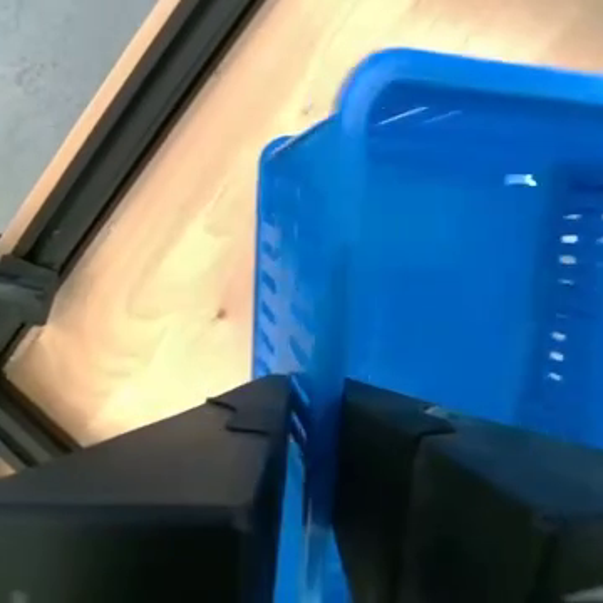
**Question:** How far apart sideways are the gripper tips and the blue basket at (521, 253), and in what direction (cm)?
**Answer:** 8.0 right

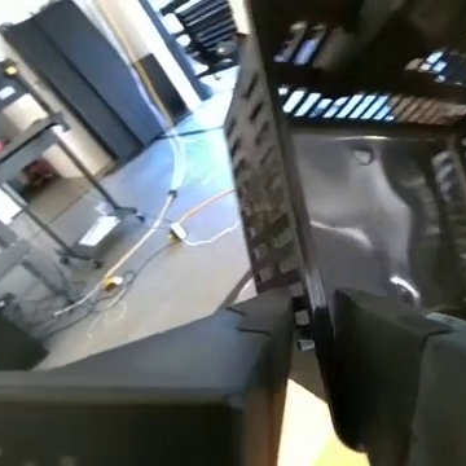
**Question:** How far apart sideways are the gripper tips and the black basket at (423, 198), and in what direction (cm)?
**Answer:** 7.0 right

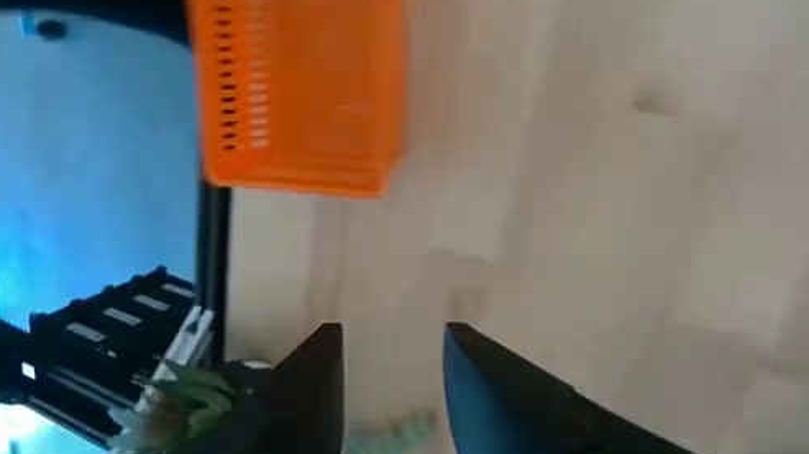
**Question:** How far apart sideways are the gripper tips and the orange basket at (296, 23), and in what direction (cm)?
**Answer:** 4.2 left

